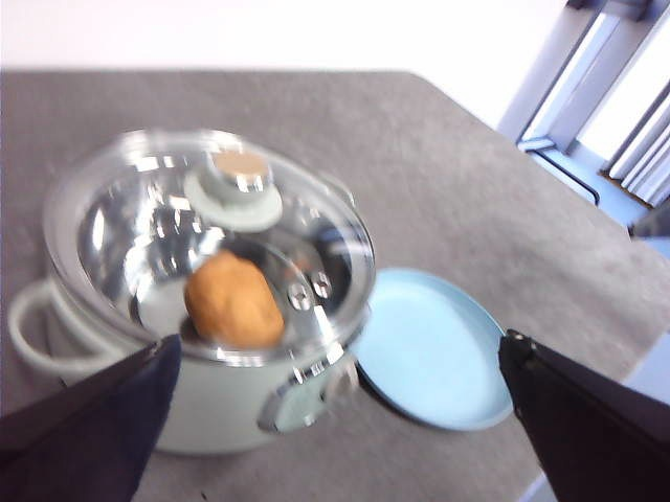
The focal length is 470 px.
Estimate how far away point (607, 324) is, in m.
0.675
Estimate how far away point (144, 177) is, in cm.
39.0
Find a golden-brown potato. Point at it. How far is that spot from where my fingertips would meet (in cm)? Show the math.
Where the fingertips would meet: pixel (342, 347), depth ≈ 13.3 cm
Golden-brown potato: pixel (233, 299), depth ≈ 36.0 cm
Forward = object depth - fingertip depth = 36.0 - 13.3 = 22.7 cm
Right of the fingertips ≈ -8.2 cm
Down from the fingertips ≈ 1.0 cm
Distance = √(forward² + right² + down²) = √(22.7² + (-8.2)² + 1.0²) = 24.2 cm
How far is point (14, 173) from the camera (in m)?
0.523
